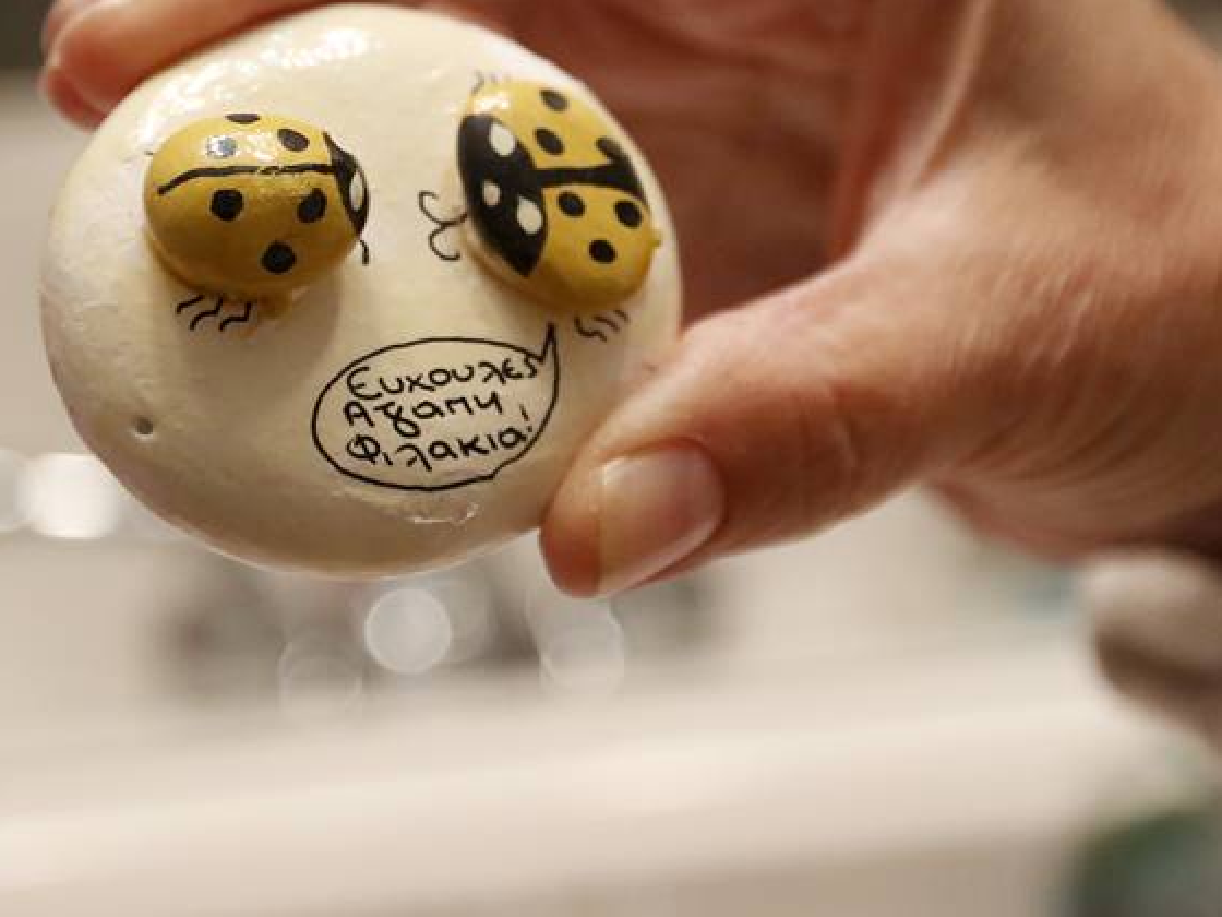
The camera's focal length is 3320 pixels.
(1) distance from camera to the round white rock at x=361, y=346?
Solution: That's 369 mm.
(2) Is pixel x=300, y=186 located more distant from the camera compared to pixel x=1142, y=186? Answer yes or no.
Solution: No.
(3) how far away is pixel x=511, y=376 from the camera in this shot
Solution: Roughly 374 mm.
